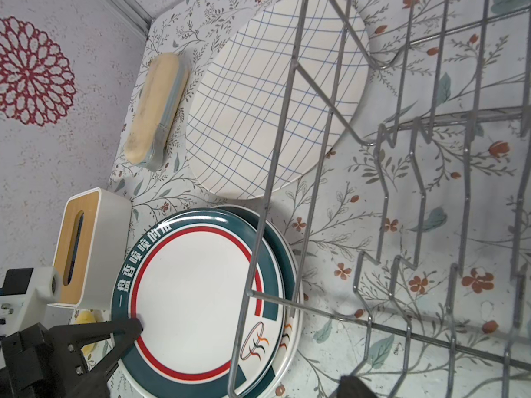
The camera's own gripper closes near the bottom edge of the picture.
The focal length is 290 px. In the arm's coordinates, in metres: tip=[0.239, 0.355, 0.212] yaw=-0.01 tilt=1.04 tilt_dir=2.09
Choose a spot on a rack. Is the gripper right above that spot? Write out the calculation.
Rack: at (479, 115)
Going straight down, the gripper lands at: (379, 366)
Error right in the picture: about 0.106 m
Error up in the picture: about 0.170 m
Picture right, in the arm's axes = (cos(yaw), sin(yaw)) = (cos(-0.01), sin(-0.01)) = (1.000, -0.010)
Picture up, in the arm's axes = (-sin(yaw), cos(yaw)) = (0.010, 1.000)
Move = error right * picture right + error up * picture up = 0.106 * (1.000, -0.010) + 0.170 * (0.010, 1.000) = (0.108, 0.169) m
Goal = tip + move = (0.239, 0.355) + (0.108, 0.169) = (0.347, 0.524) m
Length of the move = sqrt(0.108^2 + 0.169^2) = 0.201 m
Lined up (within 0.02 m)? 0.201 >= 0.02, so no
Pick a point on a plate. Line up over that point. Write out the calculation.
Plate: at (236, 104)
Going straight down, the gripper lands at: (379, 366)
Error right in the picture: about -0.116 m
Error up in the picture: about 0.303 m
Picture right, in the arm's axes = (cos(yaw), sin(yaw)) = (cos(-0.01), sin(-0.01)) = (1.000, -0.010)
Picture up, in the arm's axes = (-sin(yaw), cos(yaw)) = (0.010, 1.000)
Move = error right * picture right + error up * picture up = -0.116 * (1.000, -0.010) + 0.303 * (0.010, 1.000) = (-0.113, 0.304) m
Goal = tip + move = (0.239, 0.355) + (-0.113, 0.304) = (0.126, 0.659) m
Length of the move = sqrt((-0.113)^2 + 0.304^2) = 0.324 m
Lined up already (within 0.02 m)? 0.324 >= 0.02, so no
